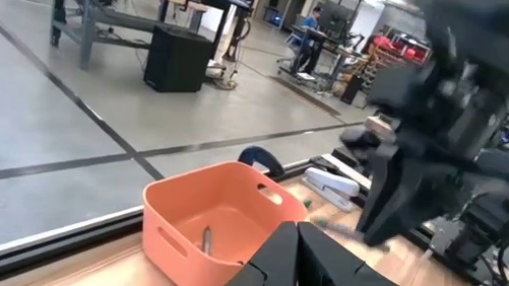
Measuring sideways from the white stapler, which edge of the frame, right or left, could a ruler reach in the shortest distance?
1: left 2: right
2
Scanning the photo from its left edge to its right, does the centre come after or before the white stapler?
1: before 2: after
1
